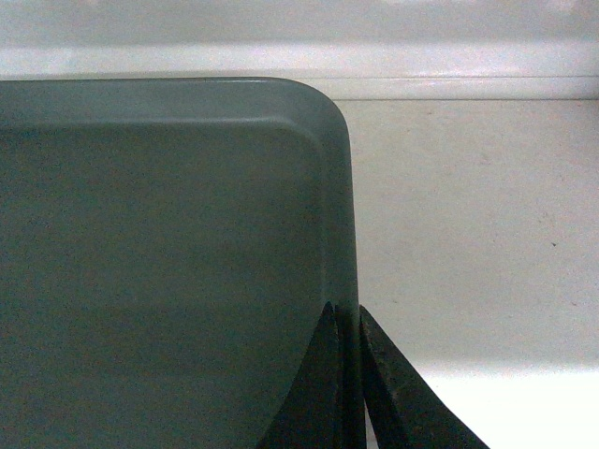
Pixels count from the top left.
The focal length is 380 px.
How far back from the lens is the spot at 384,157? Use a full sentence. The spot at 384,157 is at a depth of 264 millimeters.
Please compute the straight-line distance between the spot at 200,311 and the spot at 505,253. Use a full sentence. The actual distance between the spot at 200,311 and the spot at 505,253 is close to 182 millimeters.
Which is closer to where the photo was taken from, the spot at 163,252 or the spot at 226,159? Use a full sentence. In the depth comparison of the spot at 163,252 and the spot at 226,159, the closer one is the spot at 163,252.
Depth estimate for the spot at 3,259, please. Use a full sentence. The distance from the camera to the spot at 3,259 is 126 millimeters.
